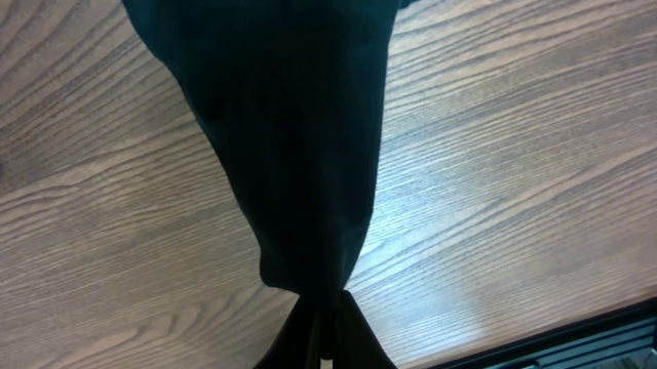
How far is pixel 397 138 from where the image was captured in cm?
25.4

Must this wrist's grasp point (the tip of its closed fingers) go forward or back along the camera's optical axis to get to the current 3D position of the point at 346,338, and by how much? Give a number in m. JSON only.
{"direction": "back", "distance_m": 0.031}

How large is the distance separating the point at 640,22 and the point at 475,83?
0.116m

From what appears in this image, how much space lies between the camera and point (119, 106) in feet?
0.740

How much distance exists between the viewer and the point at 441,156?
264 mm

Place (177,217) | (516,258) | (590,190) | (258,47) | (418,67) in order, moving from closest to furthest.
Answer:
(258,47), (418,67), (177,217), (590,190), (516,258)

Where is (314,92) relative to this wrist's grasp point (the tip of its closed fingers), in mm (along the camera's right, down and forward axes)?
(-9, -92, 116)

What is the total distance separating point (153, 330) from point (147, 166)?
182 millimetres

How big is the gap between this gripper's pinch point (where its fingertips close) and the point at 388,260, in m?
0.225

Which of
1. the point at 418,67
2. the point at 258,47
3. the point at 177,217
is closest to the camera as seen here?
the point at 258,47

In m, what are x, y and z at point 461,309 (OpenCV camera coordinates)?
(0.139, 0.131, 0.350)

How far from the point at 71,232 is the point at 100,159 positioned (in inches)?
2.96

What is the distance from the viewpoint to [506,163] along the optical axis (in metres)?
0.272

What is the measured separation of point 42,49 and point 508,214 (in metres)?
0.368

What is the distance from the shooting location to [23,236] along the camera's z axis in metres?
0.266

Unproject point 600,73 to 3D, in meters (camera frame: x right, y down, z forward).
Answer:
(0.199, -0.082, 0.242)

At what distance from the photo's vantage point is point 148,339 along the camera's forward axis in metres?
0.334

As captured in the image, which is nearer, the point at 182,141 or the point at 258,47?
the point at 258,47

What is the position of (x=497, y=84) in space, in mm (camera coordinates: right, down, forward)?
(122, -73, 240)

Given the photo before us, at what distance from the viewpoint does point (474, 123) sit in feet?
0.830

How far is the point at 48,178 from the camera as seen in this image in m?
0.245

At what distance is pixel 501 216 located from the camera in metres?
0.297

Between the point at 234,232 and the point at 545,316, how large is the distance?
0.348 metres

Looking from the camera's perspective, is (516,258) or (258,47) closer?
(258,47)

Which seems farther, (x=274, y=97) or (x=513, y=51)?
(x=513, y=51)

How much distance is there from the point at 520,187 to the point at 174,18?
291 millimetres

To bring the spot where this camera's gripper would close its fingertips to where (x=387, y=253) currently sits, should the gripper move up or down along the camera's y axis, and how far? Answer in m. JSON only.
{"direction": "down", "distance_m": 0.029}
